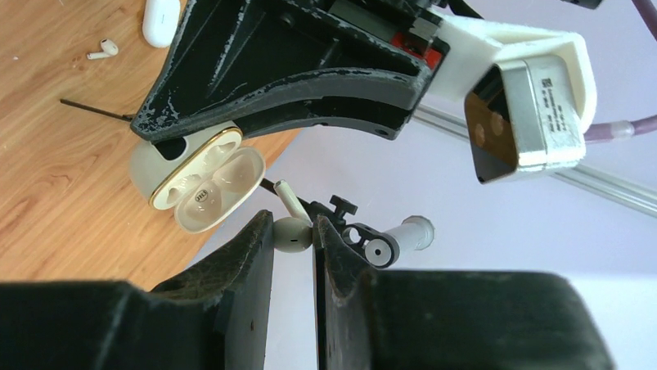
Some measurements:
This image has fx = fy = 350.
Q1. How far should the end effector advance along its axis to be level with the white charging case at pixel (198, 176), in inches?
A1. 0.9 inches

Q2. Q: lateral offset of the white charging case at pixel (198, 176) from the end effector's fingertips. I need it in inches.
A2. left: 1.7 inches

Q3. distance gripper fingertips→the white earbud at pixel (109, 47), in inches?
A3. 13.9 inches

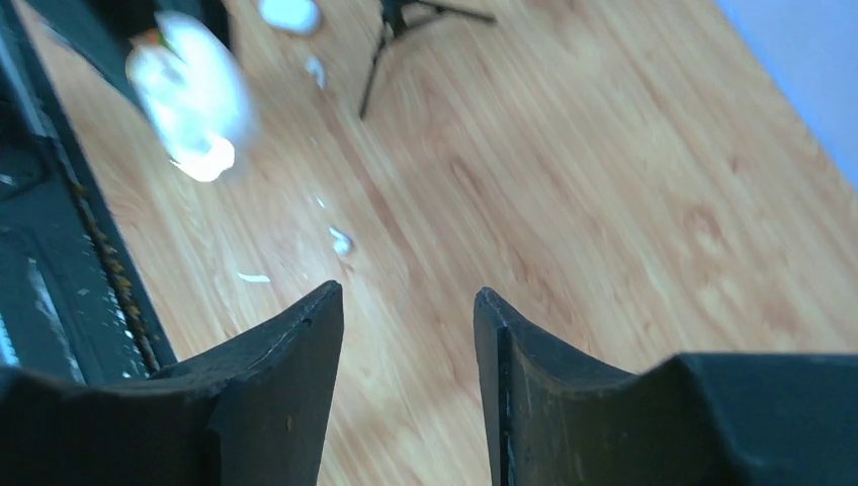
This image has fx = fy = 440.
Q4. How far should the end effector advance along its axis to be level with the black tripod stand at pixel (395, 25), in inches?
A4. 15.8 inches

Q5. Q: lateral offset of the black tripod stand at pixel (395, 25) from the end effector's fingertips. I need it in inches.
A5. left: 1.1 inches

